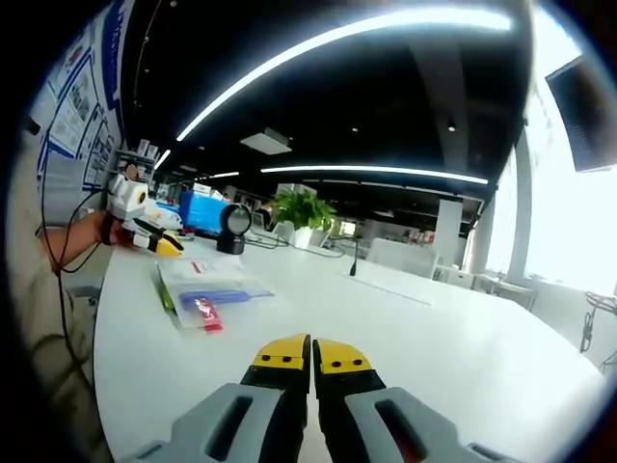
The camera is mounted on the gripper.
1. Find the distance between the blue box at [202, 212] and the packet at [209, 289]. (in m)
0.662 m
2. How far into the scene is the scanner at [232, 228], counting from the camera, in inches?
20.3 in
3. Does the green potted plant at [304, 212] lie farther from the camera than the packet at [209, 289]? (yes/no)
yes
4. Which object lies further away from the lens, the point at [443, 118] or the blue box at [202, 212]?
the point at [443, 118]
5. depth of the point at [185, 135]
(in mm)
3796 mm
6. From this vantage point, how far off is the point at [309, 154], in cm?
439.2 cm
